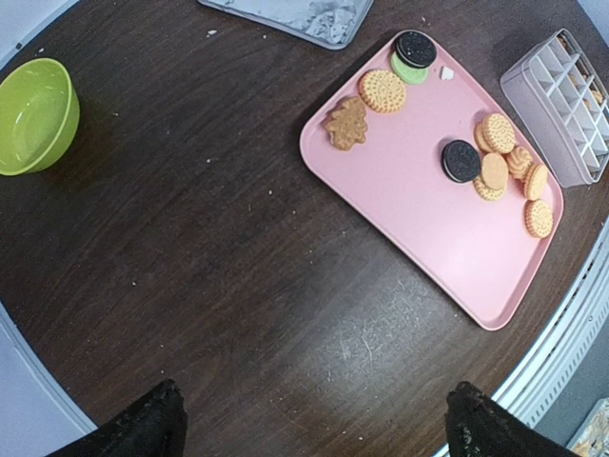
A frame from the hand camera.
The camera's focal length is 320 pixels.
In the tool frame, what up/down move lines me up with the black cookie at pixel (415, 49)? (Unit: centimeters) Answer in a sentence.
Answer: The TCP, moving up or down in the tool frame to center on the black cookie at pixel (415, 49), needs to go 15.0 centimeters up.
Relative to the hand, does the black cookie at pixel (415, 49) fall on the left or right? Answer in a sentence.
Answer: To reach the black cookie at pixel (415, 49), the hand has to go right.
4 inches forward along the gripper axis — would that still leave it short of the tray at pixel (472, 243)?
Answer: Yep.
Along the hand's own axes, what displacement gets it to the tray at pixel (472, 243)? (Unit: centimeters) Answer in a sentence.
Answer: In the gripper frame, the offset from the fingertips to the tray at pixel (472, 243) is 16.9 centimeters right, 4.8 centimeters down and 22.5 centimeters forward.
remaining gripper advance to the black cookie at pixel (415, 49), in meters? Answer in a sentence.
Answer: The fingertips would draw even with the black cookie at pixel (415, 49) after a forward move of 0.283 meters.
